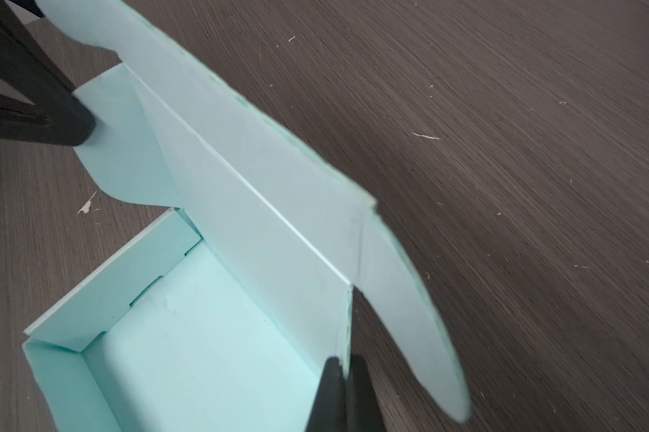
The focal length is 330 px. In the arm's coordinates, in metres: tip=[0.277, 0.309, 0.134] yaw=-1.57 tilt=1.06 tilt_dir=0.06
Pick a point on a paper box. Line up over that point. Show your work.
Paper box: at (177, 356)
Where the gripper would land: (361, 397)
Gap right in the picture ≈ -0.117 m
Gap up in the picture ≈ 0.022 m
Picture right, in the arm's axes = (cos(yaw), sin(yaw)) = (cos(-1.57), sin(-1.57)) = (0.001, -1.000)
Picture up, in the arm's axes = (-sin(yaw), cos(yaw)) = (1.000, 0.001)
Move = gap right · picture right + gap up · picture up = -0.117 · (0.001, -1.000) + 0.022 · (1.000, 0.001) = (0.022, 0.117) m
Target = tip + move = (0.277, 0.309) + (0.022, 0.117) = (0.299, 0.426) m
Length of the move = √(0.022² + 0.117²) = 0.119 m
Lined up before the move (within 0.02 m)? 0.119 ≥ 0.02, so no
